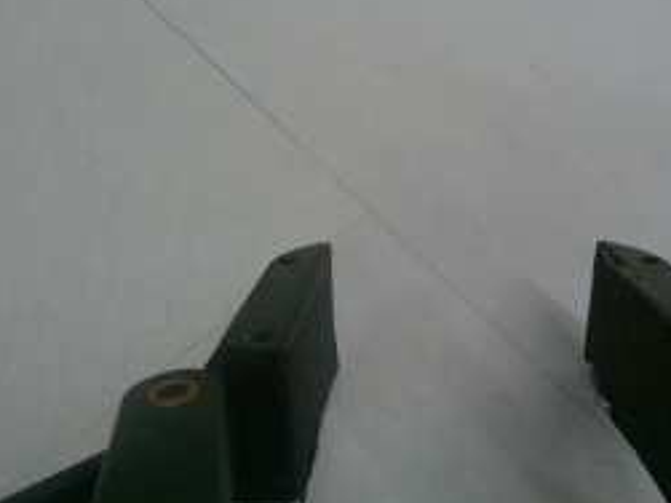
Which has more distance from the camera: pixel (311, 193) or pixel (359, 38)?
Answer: Pixel (359, 38)
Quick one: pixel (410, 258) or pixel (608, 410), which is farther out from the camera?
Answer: Pixel (410, 258)
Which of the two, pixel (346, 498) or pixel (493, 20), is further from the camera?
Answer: Pixel (493, 20)
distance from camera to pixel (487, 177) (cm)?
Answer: 13.1 centimeters
